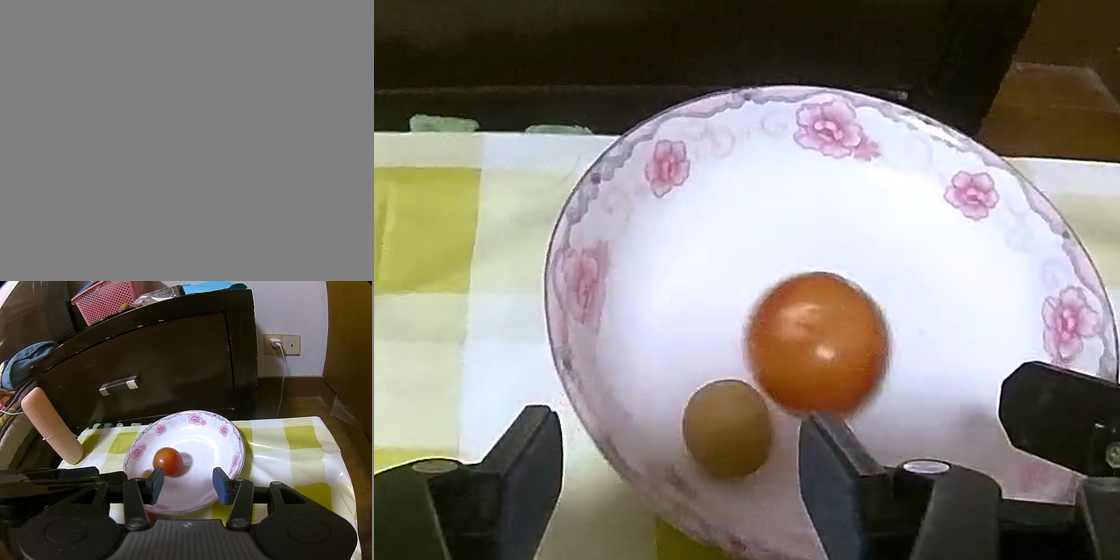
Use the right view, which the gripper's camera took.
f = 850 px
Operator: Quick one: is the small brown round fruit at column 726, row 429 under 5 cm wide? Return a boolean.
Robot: True
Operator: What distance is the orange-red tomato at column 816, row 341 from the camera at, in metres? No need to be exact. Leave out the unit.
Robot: 0.25
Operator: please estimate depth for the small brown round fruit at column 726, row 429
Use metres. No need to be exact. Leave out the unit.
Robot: 0.24
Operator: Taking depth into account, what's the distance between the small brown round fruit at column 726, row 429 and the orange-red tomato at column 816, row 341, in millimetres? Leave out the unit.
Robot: 38
